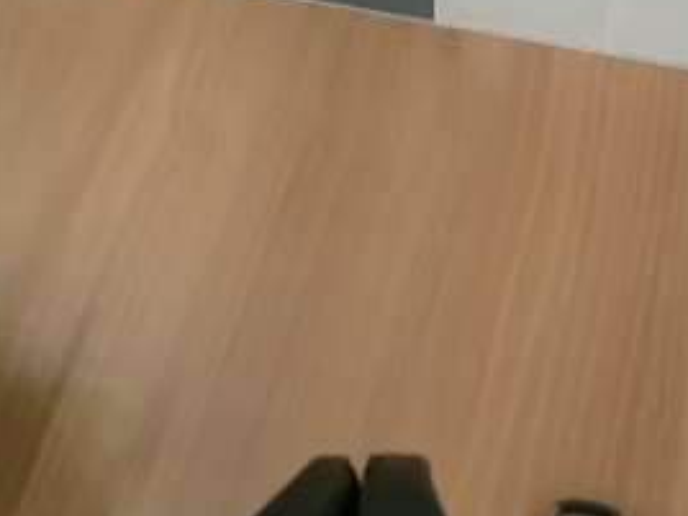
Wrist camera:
- camera range to the spot at pixel x=78, y=193: 17.7 inches
- the spot at pixel x=586, y=299 z distance from camera: 15.6 inches
- the spot at pixel x=553, y=19 z-depth: 17.6 inches
- the spot at pixel x=88, y=6 depth: 19.5 inches
- sensor-to-spot at pixel x=129, y=193 distance: 17.6 inches
